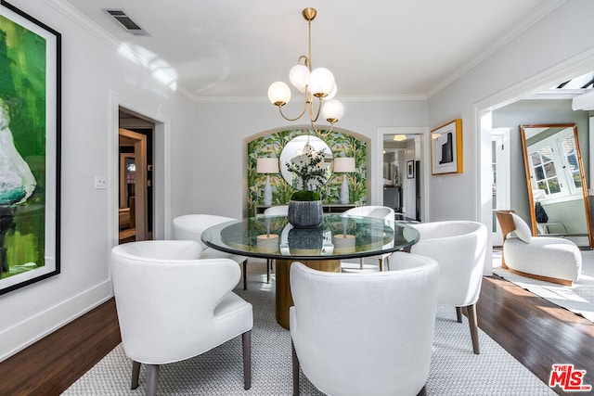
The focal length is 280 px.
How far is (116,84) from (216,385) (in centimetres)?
275

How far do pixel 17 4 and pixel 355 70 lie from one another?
2946 millimetres

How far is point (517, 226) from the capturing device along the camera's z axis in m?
3.15

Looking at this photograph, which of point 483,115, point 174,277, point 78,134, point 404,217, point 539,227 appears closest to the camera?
point 174,277

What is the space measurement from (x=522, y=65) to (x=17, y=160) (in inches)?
156

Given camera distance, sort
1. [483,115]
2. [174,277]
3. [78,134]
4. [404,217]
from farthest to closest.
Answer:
1. [404,217]
2. [483,115]
3. [78,134]
4. [174,277]

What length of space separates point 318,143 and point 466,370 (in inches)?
157

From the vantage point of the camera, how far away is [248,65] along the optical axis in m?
3.21

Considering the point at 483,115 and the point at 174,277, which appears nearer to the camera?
the point at 174,277

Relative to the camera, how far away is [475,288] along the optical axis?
174cm

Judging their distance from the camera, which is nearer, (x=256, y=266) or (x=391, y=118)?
(x=256, y=266)

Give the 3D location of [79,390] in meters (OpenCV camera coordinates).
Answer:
(-1.12, 0.99, 1.45)

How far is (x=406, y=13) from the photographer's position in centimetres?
225

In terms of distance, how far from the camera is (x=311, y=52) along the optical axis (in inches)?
114

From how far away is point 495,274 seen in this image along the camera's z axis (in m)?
3.26

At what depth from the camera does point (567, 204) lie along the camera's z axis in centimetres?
422

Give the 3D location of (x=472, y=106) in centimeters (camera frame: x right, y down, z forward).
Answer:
(202, -106, 324)

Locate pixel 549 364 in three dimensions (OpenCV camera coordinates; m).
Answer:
(1.47, 0.97, 1.63)

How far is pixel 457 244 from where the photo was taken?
1.70 metres

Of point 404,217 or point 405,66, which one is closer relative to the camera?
point 405,66

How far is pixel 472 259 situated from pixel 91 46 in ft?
11.0

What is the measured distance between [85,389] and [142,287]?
2.80 ft

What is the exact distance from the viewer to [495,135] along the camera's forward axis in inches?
176
